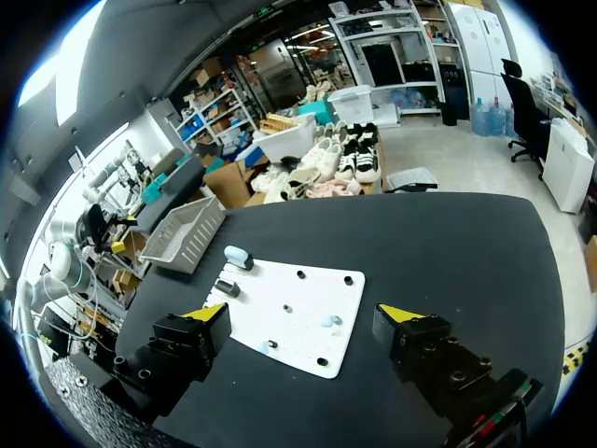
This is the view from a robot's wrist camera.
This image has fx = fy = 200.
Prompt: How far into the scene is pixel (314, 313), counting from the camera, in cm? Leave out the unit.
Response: 26.7

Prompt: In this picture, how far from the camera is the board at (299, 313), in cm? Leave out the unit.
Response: 27.6

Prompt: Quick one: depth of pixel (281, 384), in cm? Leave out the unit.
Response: 21.6

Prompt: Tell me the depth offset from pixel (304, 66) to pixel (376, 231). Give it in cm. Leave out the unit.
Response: -246.0

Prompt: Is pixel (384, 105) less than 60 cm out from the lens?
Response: No.

